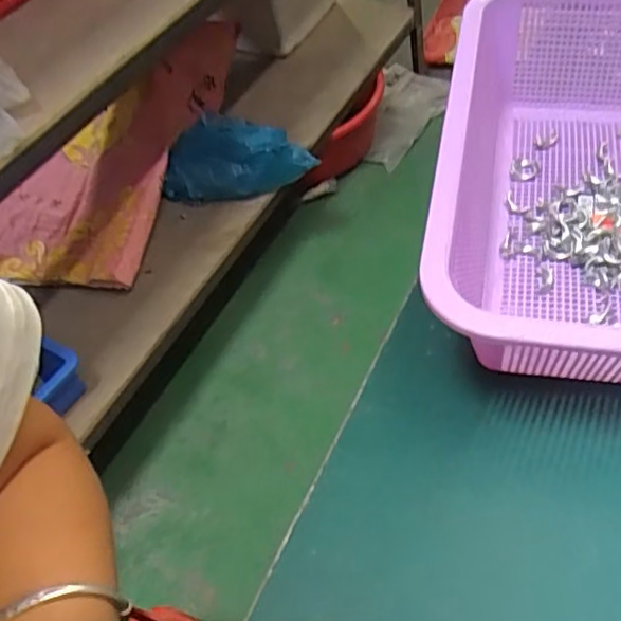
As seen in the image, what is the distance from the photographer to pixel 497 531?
0.927 feet

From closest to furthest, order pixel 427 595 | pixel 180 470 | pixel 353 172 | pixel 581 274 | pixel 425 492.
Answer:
pixel 427 595
pixel 425 492
pixel 581 274
pixel 180 470
pixel 353 172

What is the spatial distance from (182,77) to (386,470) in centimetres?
118.3

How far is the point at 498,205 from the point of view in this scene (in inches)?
15.81

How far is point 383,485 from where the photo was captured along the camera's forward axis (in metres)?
0.308

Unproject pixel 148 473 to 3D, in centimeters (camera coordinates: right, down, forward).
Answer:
(-27.6, 28.8, 113.8)

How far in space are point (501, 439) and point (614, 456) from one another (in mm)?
57

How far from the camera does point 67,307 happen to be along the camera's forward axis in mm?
1126

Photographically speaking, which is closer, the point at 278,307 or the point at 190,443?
the point at 190,443

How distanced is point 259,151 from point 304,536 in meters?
0.948

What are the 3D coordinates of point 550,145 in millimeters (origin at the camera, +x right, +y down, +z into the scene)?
(168, -114, 429)

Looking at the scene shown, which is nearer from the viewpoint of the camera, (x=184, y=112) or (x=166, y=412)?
(x=166, y=412)

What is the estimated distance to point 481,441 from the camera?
31.2 centimetres

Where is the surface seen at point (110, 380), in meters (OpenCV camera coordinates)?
(-0.311, 0.115, 1.057)

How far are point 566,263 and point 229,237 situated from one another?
883 mm

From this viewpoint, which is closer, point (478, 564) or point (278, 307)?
point (478, 564)

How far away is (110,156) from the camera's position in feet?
4.198

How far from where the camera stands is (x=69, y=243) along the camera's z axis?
4.002 ft

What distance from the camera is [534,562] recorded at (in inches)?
10.70

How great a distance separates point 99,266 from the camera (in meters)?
1.154

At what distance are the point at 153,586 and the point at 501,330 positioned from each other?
938mm

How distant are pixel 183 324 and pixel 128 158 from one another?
1.111 feet

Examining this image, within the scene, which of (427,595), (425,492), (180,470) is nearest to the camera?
(427,595)
